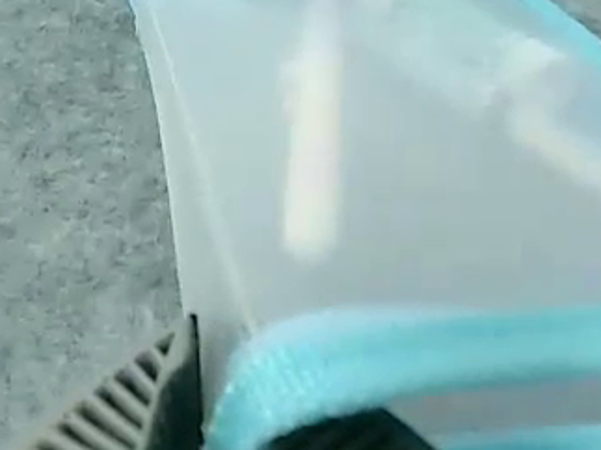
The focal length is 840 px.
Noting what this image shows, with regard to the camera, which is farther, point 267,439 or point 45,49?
point 45,49

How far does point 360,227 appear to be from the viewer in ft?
0.68

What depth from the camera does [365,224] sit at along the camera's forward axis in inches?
8.18

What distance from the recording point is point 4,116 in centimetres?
23.8

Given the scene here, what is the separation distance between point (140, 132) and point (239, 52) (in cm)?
3.7

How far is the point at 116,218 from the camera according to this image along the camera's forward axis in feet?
0.73

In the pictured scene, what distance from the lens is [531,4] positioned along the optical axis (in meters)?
0.26

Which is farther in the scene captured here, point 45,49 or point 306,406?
point 45,49

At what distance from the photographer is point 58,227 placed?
8.73 inches

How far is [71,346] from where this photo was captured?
8.13 inches

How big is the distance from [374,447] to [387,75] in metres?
0.16

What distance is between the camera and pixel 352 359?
11.2cm

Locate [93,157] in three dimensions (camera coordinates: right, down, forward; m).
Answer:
(-0.057, -0.019, 0.233)

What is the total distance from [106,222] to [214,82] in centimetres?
4.9

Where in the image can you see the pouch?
[451,177]

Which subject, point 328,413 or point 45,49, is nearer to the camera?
point 328,413

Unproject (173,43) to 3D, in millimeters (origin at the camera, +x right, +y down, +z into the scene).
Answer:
(-36, -52, 241)
